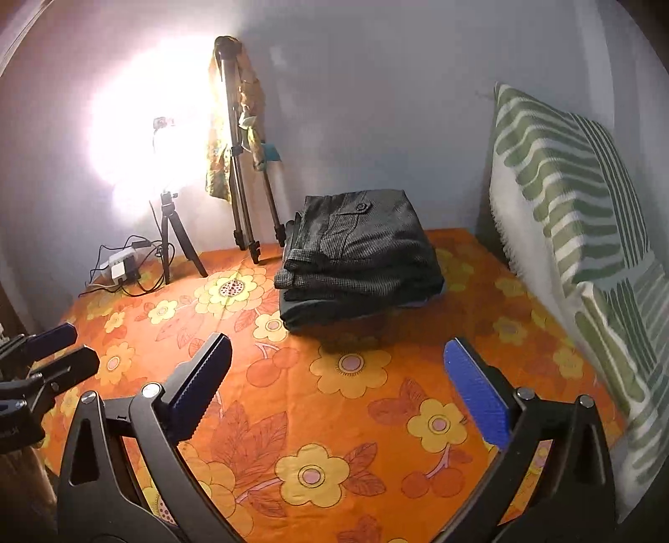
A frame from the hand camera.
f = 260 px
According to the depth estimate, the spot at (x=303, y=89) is 45 cm from the camera.
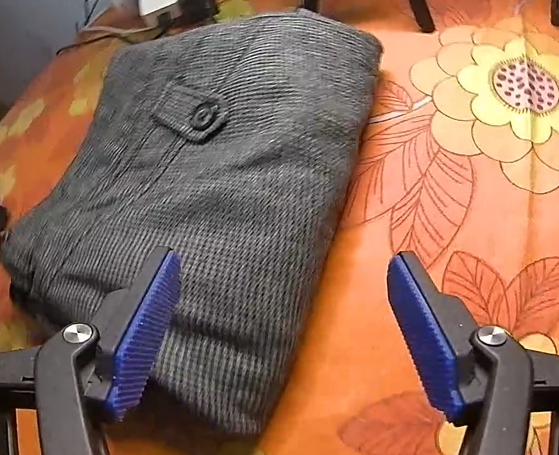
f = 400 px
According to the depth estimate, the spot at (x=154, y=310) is 10 cm from the camera.
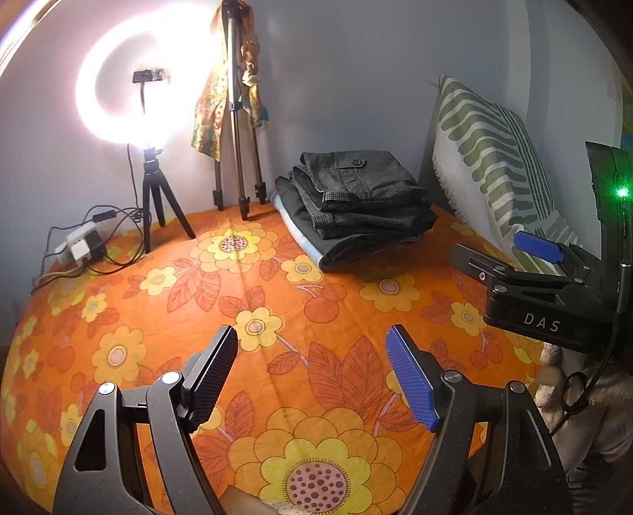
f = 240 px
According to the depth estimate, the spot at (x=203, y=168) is 49 cm from the camera.
